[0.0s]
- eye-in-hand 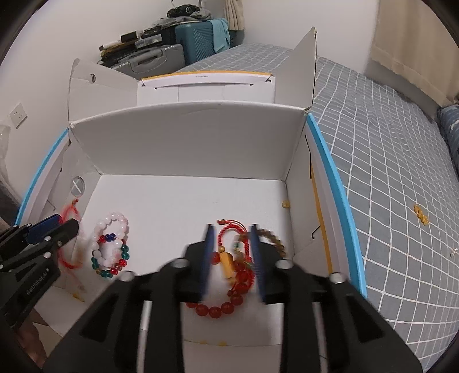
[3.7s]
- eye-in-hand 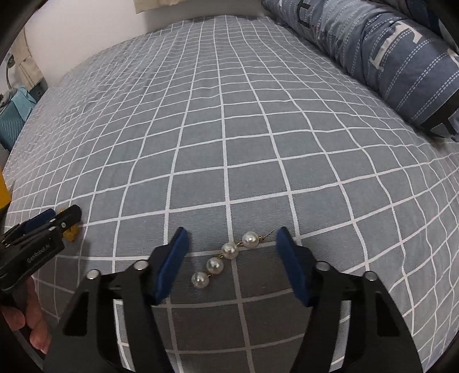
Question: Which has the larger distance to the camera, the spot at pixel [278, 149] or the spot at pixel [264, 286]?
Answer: the spot at pixel [278, 149]

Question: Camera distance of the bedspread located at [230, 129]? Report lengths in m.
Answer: 0.187 meters

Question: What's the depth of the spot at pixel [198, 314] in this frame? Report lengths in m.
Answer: 0.094 meters

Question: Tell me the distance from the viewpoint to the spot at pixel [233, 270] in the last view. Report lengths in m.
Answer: 0.110 meters

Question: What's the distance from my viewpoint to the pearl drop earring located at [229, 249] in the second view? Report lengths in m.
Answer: 0.113 meters

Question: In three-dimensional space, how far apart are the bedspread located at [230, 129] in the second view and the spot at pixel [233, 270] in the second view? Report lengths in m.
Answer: 0.141 meters

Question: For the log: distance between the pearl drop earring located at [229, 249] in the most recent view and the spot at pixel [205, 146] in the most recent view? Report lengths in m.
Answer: 0.105 meters

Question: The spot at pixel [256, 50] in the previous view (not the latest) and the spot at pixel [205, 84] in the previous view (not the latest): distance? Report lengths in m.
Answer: 0.740 meters

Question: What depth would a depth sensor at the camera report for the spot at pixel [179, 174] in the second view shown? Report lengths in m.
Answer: 0.156 meters

